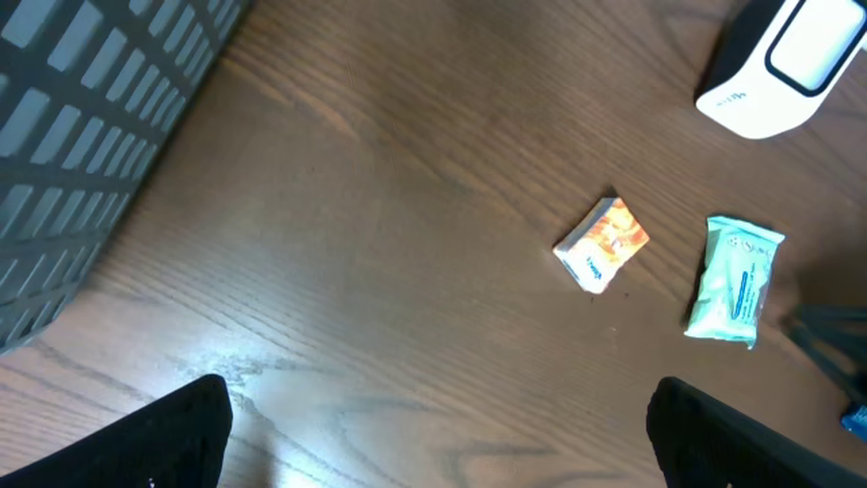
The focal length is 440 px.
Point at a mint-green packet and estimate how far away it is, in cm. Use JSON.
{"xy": [741, 243], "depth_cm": 45.0}
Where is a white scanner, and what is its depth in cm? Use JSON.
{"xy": [793, 39], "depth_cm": 37.3}
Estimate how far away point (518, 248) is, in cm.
40.0
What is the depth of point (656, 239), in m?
0.43
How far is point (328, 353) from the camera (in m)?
0.36
